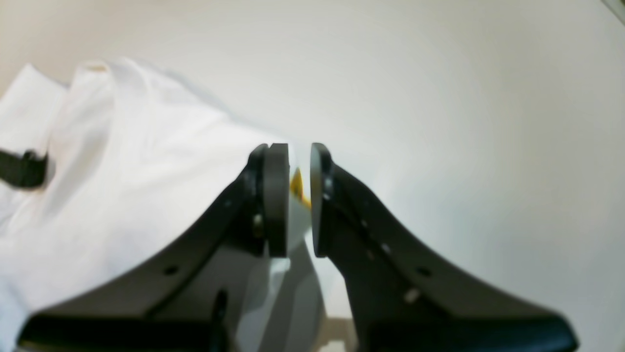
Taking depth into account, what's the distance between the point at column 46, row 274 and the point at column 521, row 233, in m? 0.325 m
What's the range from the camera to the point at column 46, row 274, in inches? 6.9 in
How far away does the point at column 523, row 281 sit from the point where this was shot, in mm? 180 mm
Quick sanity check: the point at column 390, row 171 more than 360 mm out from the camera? no
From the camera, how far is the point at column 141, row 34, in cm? 21.2 cm
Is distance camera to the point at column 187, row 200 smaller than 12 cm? no
